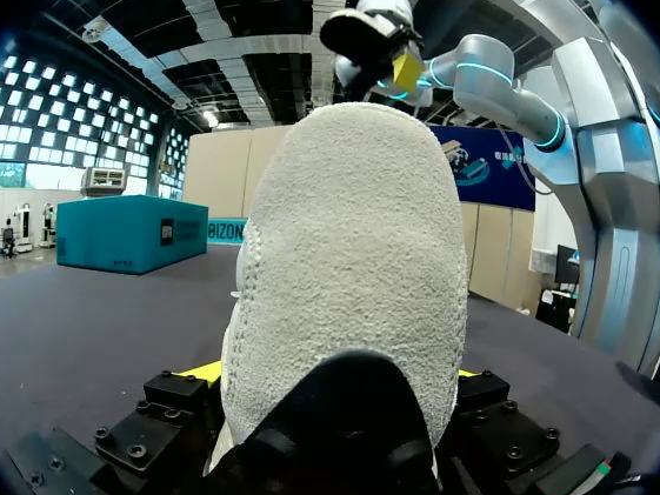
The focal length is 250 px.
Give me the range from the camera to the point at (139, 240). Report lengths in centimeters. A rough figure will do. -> 34
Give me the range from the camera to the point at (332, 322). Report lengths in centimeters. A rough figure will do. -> 5
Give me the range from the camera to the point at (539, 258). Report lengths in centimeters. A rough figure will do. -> 208
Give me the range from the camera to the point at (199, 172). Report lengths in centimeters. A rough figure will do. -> 237
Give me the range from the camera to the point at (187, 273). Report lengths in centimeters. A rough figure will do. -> 40
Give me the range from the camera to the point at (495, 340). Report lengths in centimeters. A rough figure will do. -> 21
